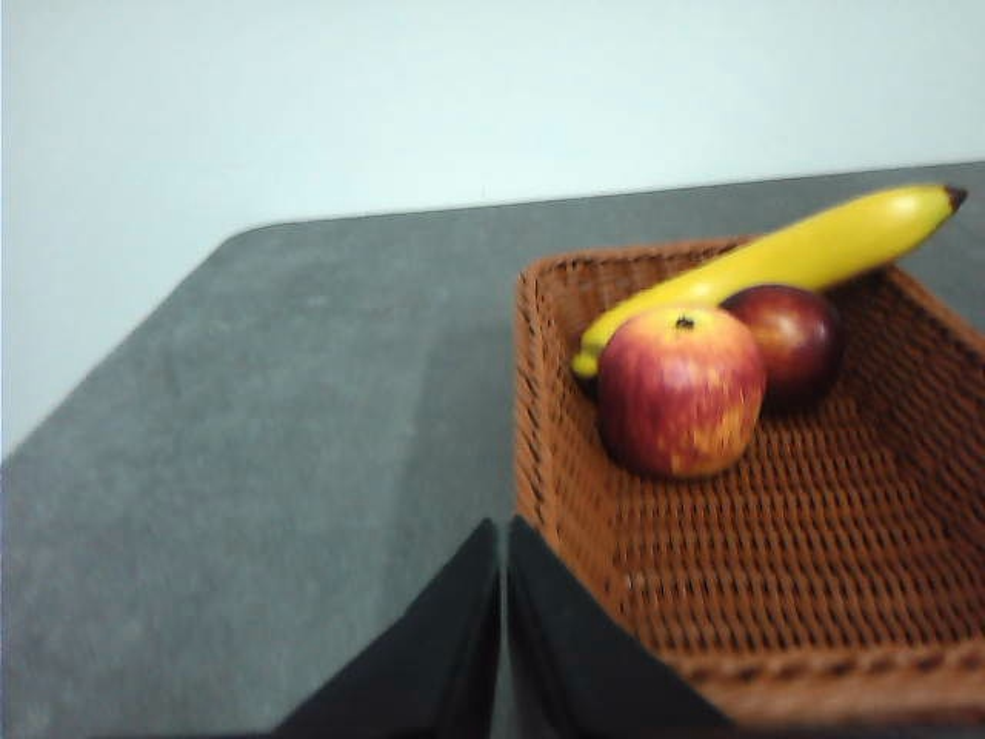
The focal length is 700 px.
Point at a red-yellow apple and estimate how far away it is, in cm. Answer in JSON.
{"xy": [682, 376], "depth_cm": 27.4}
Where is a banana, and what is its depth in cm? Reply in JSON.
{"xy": [859, 234], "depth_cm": 33.5}
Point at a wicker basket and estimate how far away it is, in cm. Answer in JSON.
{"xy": [805, 581], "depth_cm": 25.9}
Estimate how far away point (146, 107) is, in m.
0.65
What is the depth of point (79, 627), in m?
0.28
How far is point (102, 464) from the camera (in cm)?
37.2
